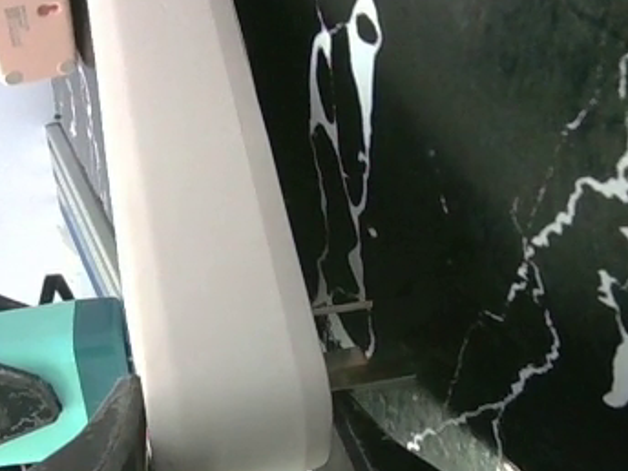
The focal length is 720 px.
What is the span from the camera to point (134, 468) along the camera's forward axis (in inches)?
4.03

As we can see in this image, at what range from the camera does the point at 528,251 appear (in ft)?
0.34

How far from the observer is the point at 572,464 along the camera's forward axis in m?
0.10

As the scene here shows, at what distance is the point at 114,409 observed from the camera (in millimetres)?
120

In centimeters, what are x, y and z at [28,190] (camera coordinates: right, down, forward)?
(-24.7, -3.9, 60.5)

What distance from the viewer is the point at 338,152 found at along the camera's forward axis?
5.84 inches

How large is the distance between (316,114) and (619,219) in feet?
0.25

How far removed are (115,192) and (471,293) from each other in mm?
65

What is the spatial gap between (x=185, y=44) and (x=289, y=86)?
0.03m

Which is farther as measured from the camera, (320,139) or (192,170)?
(320,139)

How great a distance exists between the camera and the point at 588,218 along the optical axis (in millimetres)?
94

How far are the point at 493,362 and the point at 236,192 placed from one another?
0.173 feet

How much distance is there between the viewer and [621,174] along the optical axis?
3.46 inches

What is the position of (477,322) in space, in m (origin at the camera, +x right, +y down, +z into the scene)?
(0.026, 0.014, 0.119)

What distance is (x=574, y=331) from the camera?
0.327ft

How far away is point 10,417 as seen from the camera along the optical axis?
17.0 cm

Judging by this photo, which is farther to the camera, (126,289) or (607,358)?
(126,289)

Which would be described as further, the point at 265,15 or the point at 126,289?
the point at 265,15

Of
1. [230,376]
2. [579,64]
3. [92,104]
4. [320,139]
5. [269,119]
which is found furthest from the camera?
[92,104]

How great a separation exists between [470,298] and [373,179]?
3.2 cm

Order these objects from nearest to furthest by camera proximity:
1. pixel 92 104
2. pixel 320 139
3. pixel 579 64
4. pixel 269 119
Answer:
pixel 579 64 → pixel 320 139 → pixel 269 119 → pixel 92 104

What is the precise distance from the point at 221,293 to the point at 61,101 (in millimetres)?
393

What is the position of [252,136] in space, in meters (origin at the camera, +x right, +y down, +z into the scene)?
(-0.012, -0.018, 0.136)
